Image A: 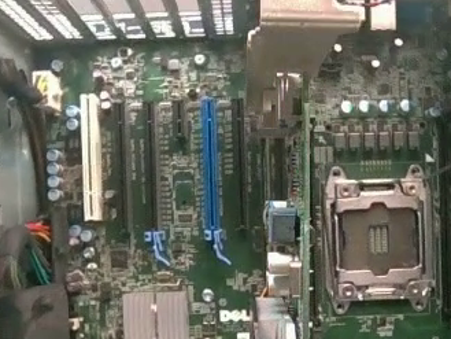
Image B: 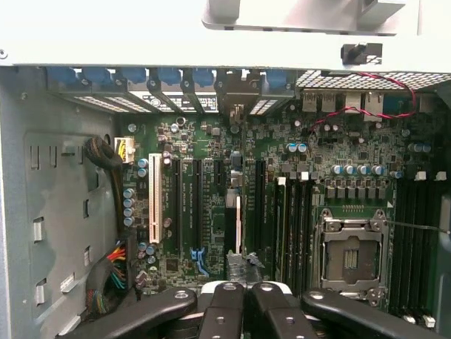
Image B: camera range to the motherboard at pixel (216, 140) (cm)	28.7
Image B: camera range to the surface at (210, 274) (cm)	29.5
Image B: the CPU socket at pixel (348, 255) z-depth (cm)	29.3
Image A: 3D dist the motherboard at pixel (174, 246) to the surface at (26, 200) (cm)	10.3
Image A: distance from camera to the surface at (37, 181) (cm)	38.4
